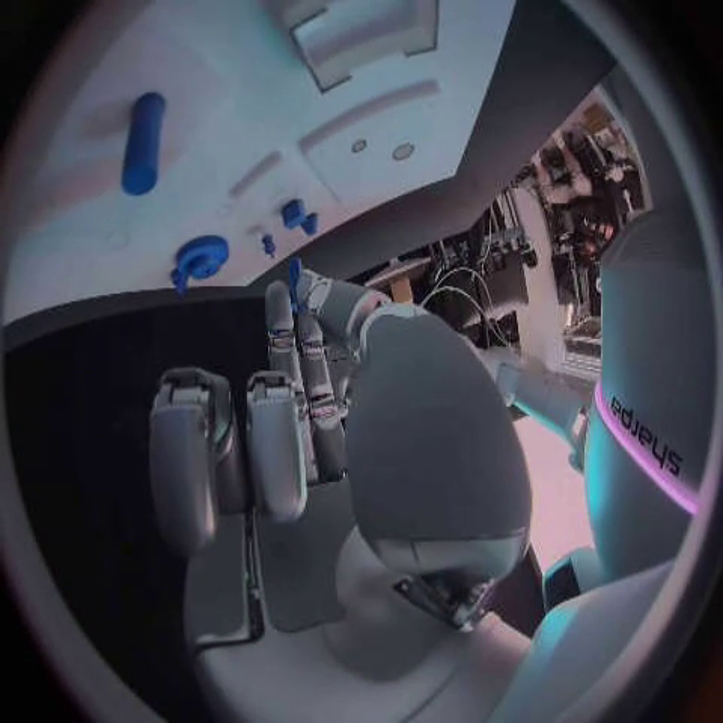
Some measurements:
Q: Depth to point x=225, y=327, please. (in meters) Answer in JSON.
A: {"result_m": 0.378}
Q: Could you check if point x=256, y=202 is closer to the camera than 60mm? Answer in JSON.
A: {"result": false}
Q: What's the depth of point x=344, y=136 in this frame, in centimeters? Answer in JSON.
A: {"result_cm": 12.1}
